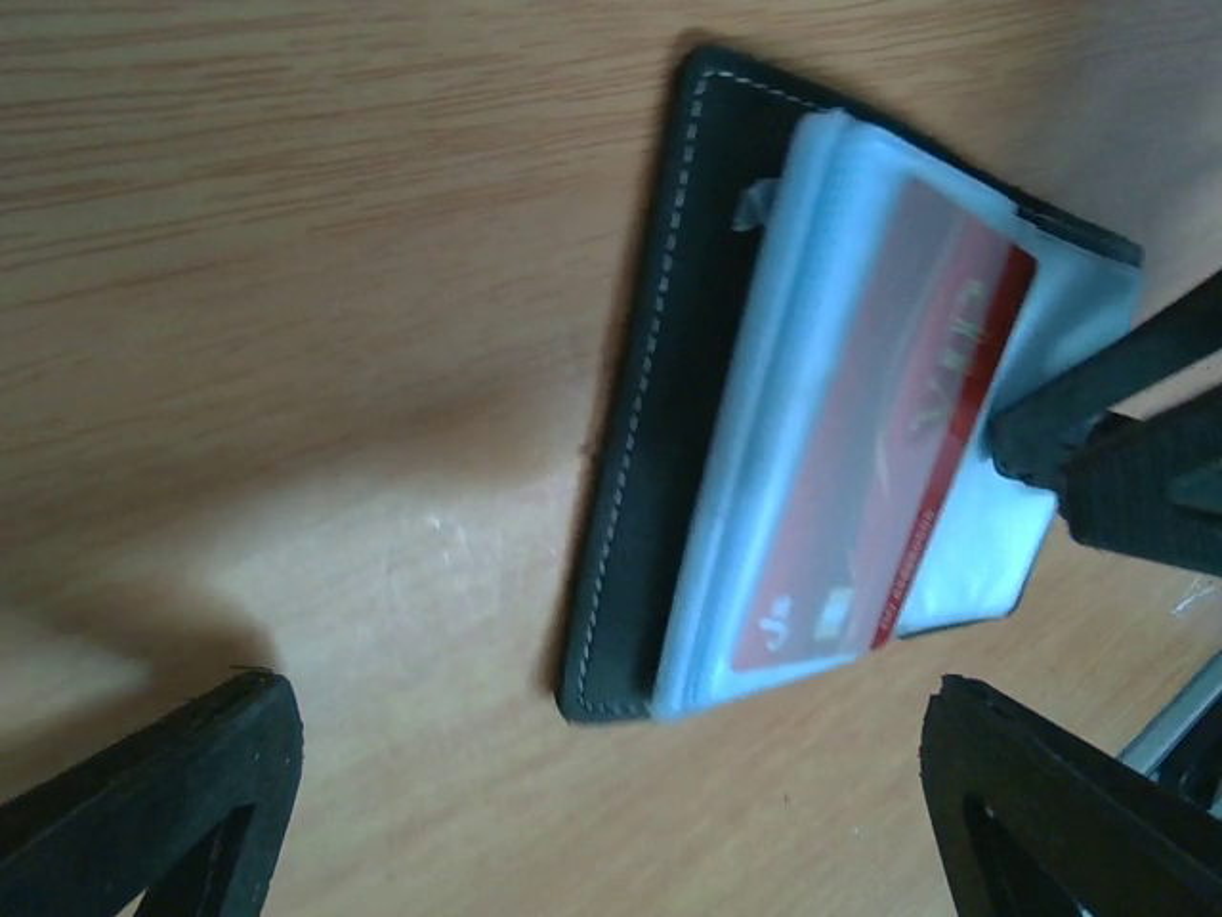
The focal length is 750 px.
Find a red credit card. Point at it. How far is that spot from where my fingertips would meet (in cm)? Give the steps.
Where the fingertips would meet: at (609, 717), depth ~ 9.5 cm
Red credit card: at (944, 291), depth ~ 12.8 cm
Ahead = object depth - fingertip depth = 12.8 - 9.5 = 3.3 cm
Right of the fingertips ~ 5.8 cm
Down from the fingertips ~ -6.2 cm
Total distance = sqrt(ahead**2 + right**2 + down**2) = sqrt(3.3**2 + 5.8**2 + (-6.2)**2) = 9.1 cm
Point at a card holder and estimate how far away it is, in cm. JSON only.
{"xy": [736, 106], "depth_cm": 10.6}
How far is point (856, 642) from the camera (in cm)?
15.4
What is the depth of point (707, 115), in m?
0.103
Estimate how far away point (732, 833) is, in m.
0.177
